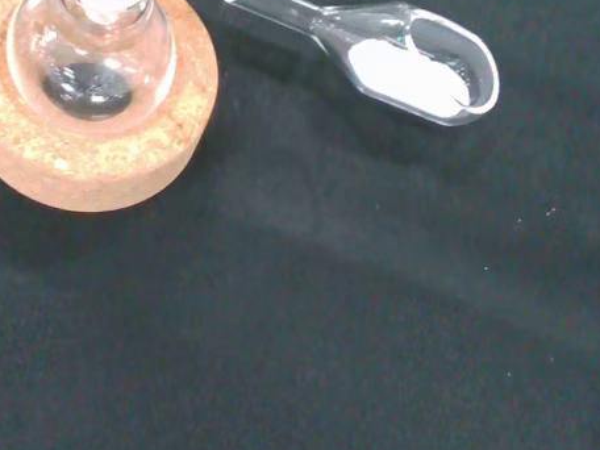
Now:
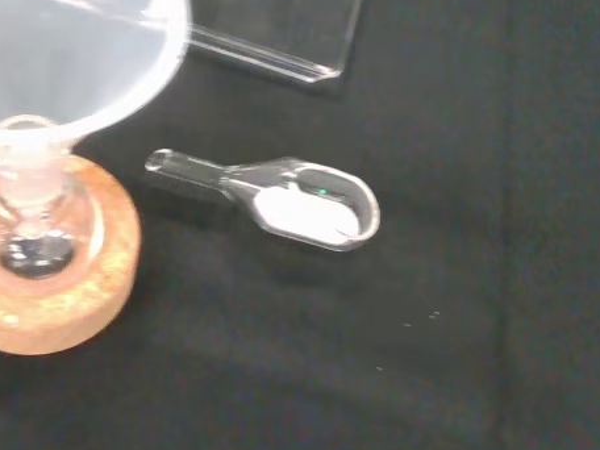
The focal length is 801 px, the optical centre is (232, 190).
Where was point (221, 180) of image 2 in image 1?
[313, 24]
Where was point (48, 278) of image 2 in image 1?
[103, 119]
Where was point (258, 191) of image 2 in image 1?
[356, 41]
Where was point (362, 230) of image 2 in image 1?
[477, 102]
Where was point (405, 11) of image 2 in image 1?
out of view
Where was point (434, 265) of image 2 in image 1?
[553, 151]
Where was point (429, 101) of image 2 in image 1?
out of view
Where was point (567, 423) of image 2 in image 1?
out of view
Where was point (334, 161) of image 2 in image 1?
[447, 14]
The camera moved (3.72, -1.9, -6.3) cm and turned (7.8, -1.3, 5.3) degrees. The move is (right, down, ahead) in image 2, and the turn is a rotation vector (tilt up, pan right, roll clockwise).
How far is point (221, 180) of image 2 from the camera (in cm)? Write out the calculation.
Match in image 1: (313, 24)
Lens distortion: small
Corrected for the turn = (313, 24) rotated by (-7.8, 1.3, -5.3) degrees = (319, 127)
Parallax in x = 319 − 221 = 98 px
Pixels from centre = 319 − 232 = 87 px
Depth = (focal length × move right − pixels from centre × move ahead) / parallax = (801 × 3.72 − 87 × (-6.3)) / 98 = (2979.72 − (-548.1)) / 98 = 3527.82 / 98 = 36.0 cm
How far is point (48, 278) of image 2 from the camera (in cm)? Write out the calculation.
Match in image 1: (103, 119)
Lens distortion: small
Corrected for the turn = (103, 119) rotated by (-7.8, 1.3, -5.3) degrees = (121, 239)
Parallax in x = 121 − 48 = 73 px
Pixels from centre = 121 − 232 = -111 px
Depth = (focal length × move right − pixels from centre × move ahead) / parallax = (801 × 3.72 − (-111) × (-6.3)) / 73 = (2979.72 − 699.3) / 73 = 2280.42 / 73 = 31.2 cm
